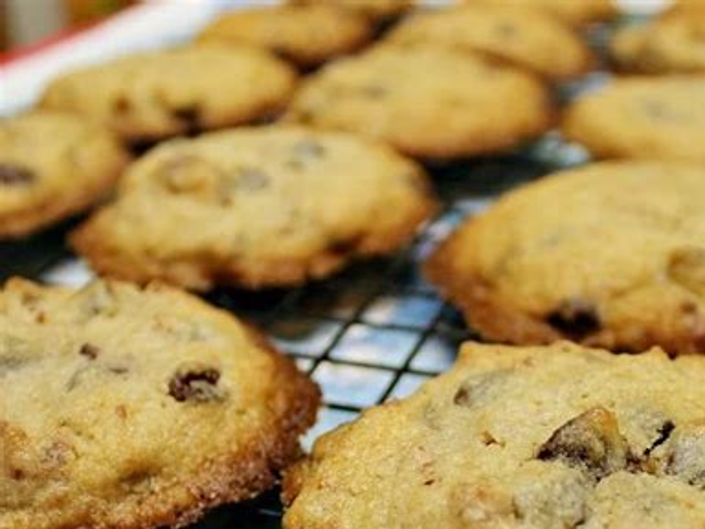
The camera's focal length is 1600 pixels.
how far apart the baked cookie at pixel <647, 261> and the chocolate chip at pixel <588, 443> 5.9 centimeters
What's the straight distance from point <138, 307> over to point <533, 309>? 6.2 centimeters
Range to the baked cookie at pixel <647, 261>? 25.5 centimeters
